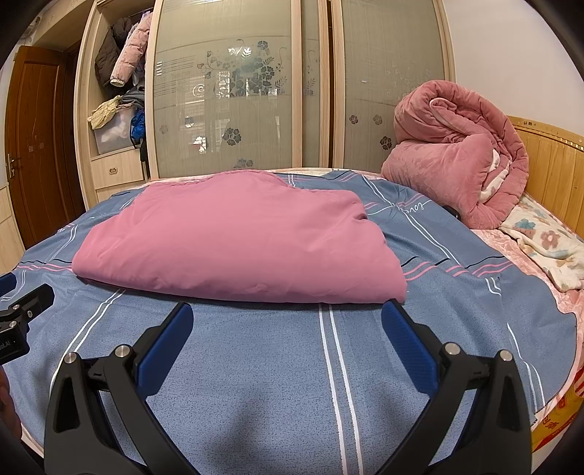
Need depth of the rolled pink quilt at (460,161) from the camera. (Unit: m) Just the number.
0.528
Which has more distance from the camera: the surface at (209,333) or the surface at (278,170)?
surface at (278,170)
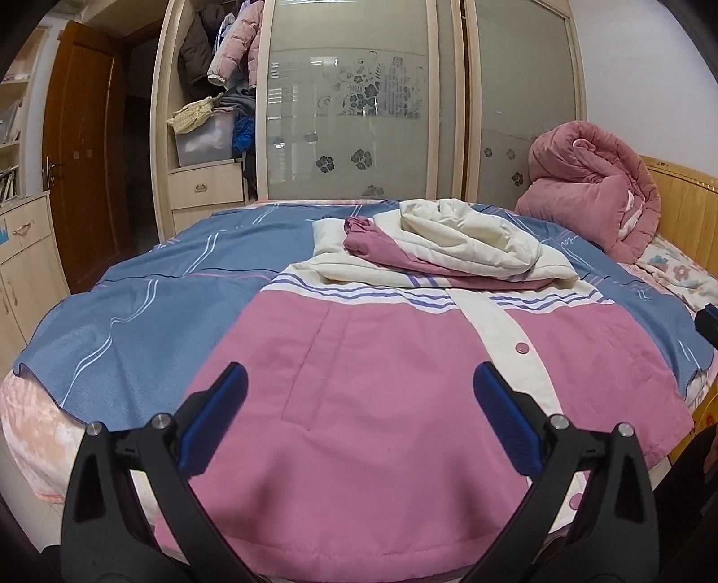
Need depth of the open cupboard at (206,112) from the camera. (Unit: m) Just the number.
0.966
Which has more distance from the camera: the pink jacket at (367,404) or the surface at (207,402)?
pink jacket at (367,404)
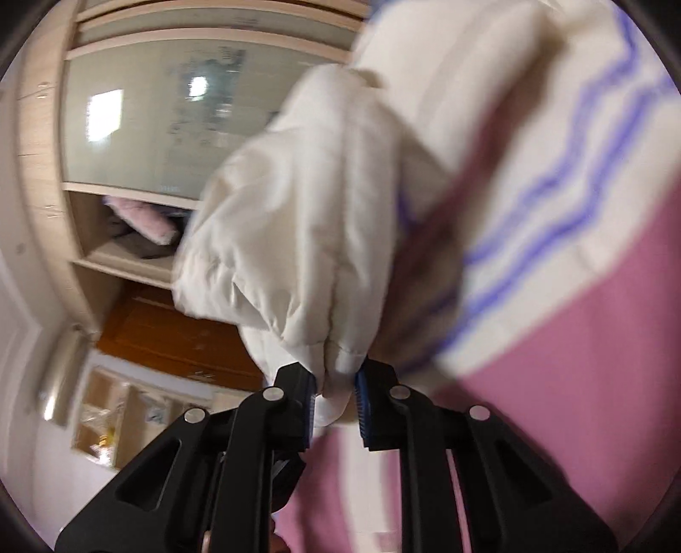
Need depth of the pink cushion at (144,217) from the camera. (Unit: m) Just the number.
1.087
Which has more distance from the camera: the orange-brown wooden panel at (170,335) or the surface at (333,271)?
orange-brown wooden panel at (170,335)
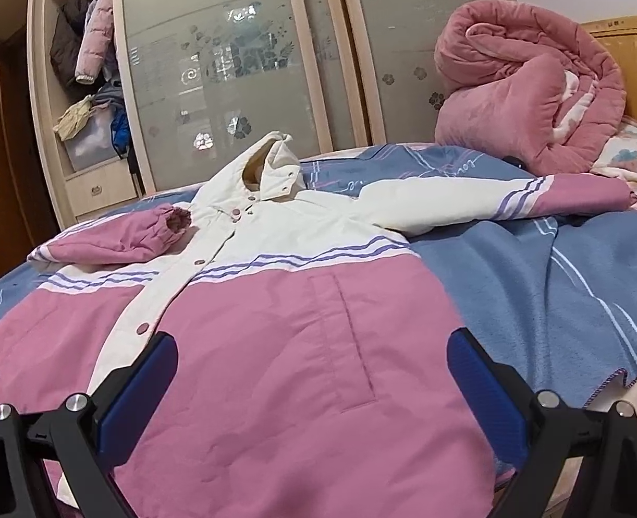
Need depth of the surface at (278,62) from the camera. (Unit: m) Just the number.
1.075
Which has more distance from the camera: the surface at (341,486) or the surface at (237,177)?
surface at (237,177)
